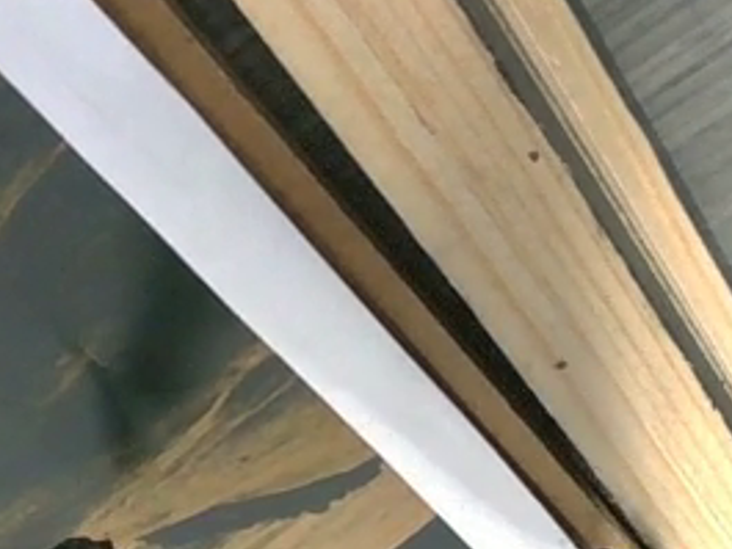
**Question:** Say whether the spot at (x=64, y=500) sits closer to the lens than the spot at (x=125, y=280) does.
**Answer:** no

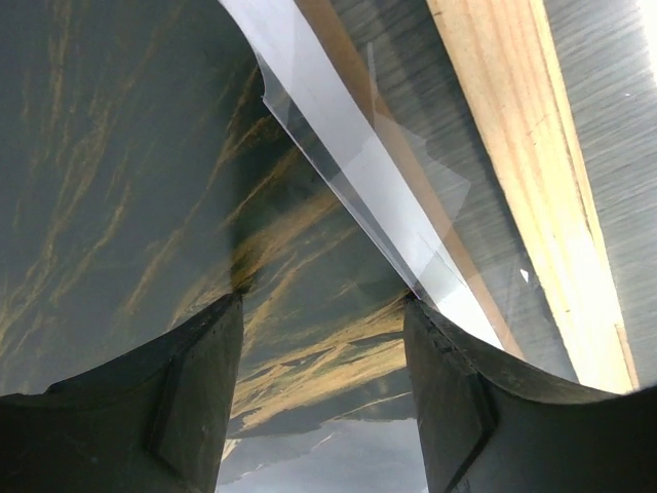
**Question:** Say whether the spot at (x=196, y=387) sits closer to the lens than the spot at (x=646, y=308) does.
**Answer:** yes

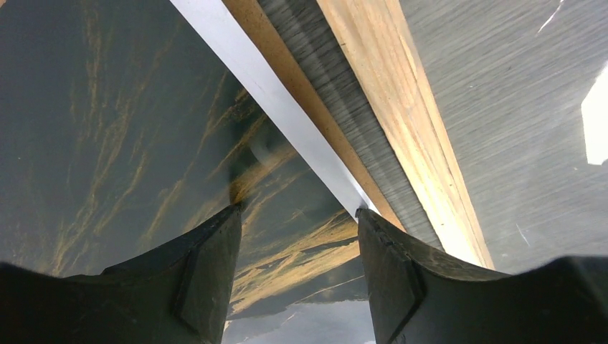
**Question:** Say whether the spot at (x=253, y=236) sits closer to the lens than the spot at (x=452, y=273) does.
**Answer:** no

